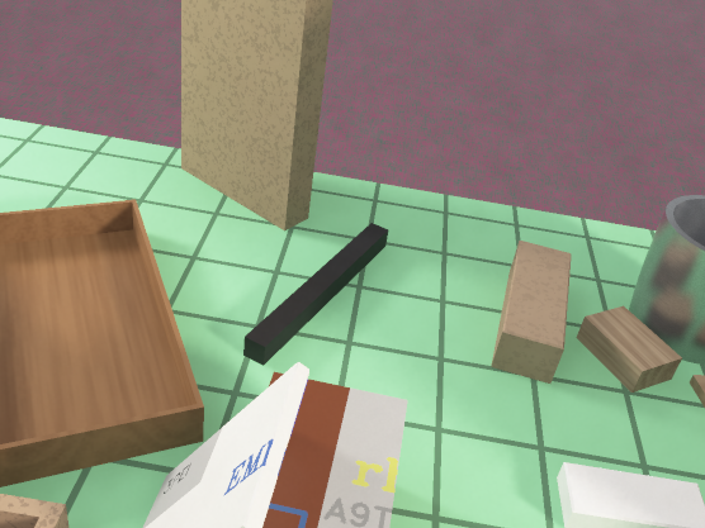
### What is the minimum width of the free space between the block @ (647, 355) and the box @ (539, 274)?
1.0 centimetres

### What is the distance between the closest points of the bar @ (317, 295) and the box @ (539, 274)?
6.6 centimetres

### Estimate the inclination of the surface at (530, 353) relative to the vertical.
0 degrees

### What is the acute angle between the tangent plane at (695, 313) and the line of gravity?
2 degrees

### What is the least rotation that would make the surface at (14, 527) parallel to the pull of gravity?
0 degrees

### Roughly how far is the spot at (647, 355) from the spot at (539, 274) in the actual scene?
6.0 centimetres

